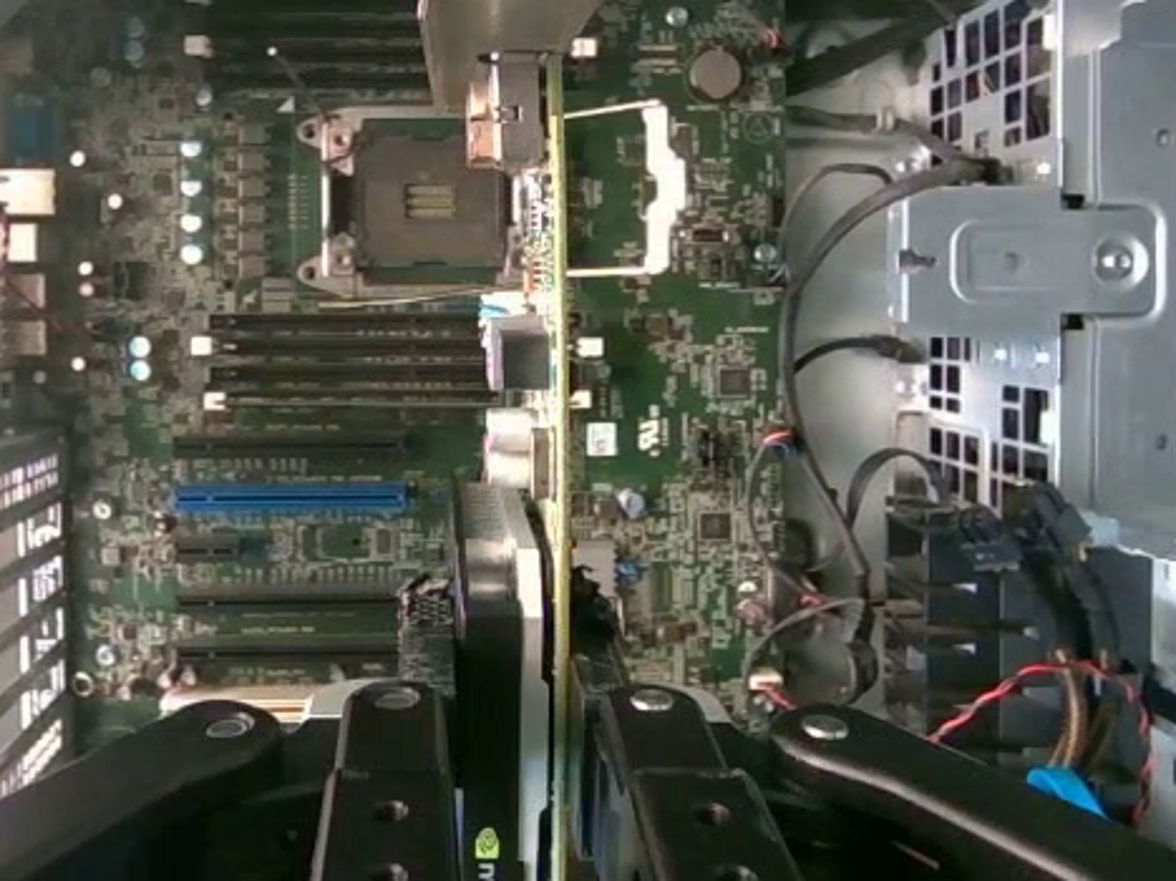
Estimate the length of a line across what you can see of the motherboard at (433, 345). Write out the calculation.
Physical size ≈ 29.4 cm
Edges: (19, 357), (771, 337)
Size in pixels = sqrt((771 - 19)^2 + (357 - 337)^2) = 752 px
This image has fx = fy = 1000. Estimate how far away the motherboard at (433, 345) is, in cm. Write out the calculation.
Distance = focal length * physical size / size in pixels = 1000 * 29.4 / 752 = 39.1 cm
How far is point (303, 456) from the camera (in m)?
0.390
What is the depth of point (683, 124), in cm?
39.4
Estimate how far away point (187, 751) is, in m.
0.094
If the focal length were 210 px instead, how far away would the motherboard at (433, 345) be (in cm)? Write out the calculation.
Distance = focal length * physical size / size in pixels = 210 * 29.4 / 752 = 8.2 cm
